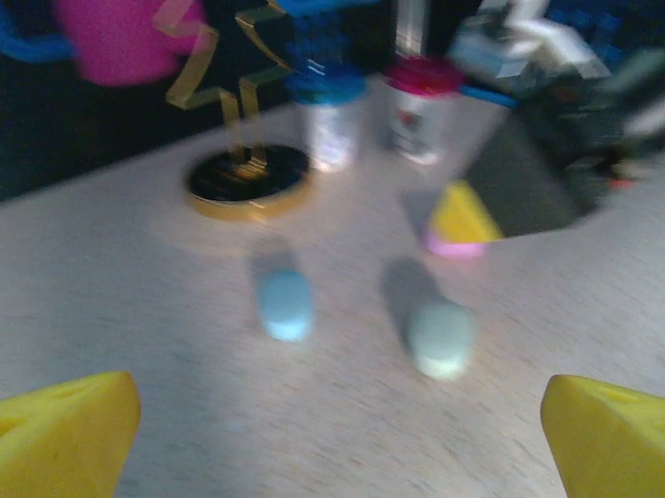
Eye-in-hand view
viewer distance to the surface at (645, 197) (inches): 17.8
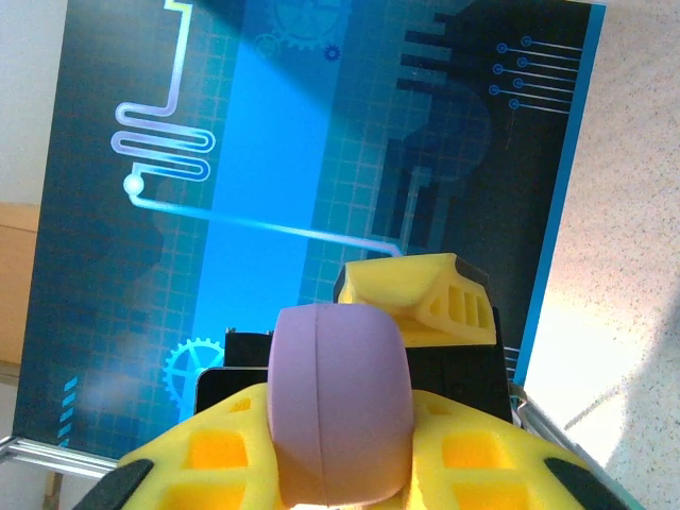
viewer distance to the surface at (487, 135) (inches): 28.8
